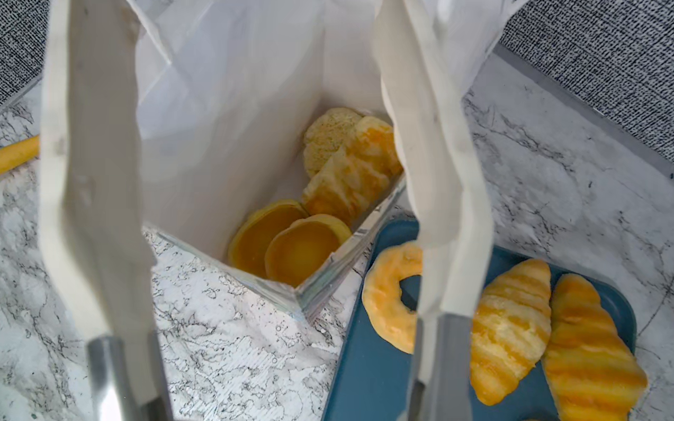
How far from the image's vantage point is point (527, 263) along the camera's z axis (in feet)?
1.25

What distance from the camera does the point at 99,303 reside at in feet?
0.19

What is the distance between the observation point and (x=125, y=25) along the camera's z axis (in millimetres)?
93

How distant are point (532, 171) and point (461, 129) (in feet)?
1.37

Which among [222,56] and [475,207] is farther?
[222,56]

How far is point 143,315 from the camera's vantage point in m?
0.07

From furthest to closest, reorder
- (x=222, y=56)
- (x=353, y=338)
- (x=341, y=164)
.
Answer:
(x=353, y=338), (x=341, y=164), (x=222, y=56)

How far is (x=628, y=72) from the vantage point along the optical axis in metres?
0.45

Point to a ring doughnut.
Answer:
(389, 294)

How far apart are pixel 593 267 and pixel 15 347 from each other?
63.4 centimetres

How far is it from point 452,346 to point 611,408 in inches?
14.43

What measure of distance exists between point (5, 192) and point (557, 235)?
2.135ft

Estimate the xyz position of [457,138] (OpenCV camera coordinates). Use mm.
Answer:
(24, -14, 76)

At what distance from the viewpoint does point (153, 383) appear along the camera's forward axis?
0.210 feet

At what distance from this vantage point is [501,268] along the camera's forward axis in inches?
15.75

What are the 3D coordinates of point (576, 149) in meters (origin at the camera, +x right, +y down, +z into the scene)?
(0.277, -0.066, 0.455)

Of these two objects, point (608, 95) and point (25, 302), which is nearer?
point (25, 302)

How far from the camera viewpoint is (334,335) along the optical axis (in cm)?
37.4
